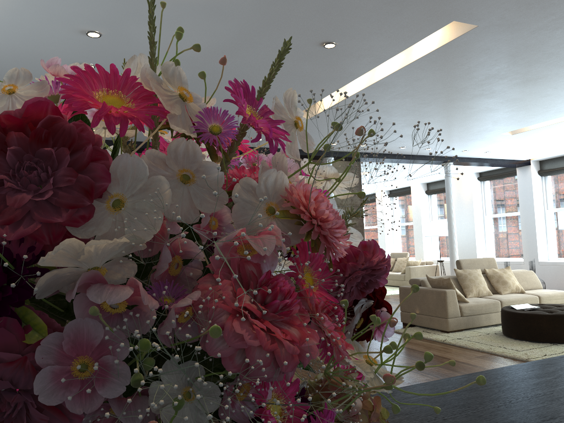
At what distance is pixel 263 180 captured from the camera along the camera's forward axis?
0.40 m

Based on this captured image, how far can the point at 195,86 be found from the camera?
5161 mm

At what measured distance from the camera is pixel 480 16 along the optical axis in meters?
3.82

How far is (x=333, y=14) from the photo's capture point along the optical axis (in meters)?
3.68

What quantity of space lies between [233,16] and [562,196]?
9.95 metres

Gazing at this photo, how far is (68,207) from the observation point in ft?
1.02

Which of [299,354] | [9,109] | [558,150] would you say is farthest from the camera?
[558,150]

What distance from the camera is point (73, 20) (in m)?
3.60

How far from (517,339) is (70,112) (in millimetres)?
6460

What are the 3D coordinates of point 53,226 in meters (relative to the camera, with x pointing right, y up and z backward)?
(-0.15, -0.01, -0.31)

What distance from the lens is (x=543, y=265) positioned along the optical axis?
36.1ft

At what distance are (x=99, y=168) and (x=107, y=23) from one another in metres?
3.81

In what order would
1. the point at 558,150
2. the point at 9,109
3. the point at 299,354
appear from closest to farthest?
the point at 299,354, the point at 9,109, the point at 558,150

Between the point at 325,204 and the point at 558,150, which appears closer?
the point at 325,204

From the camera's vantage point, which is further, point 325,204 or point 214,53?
point 214,53

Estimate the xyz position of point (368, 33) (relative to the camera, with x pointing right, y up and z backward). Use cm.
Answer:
(72, 147, -404)

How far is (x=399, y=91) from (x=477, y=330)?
3.41 m

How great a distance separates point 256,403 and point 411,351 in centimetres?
569

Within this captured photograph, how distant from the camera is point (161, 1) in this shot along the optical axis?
1.31 ft

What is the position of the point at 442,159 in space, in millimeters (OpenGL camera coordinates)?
(3340, 1083, -10161)

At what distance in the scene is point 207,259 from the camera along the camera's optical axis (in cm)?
44

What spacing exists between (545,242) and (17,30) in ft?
36.9

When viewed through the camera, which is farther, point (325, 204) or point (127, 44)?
point (127, 44)
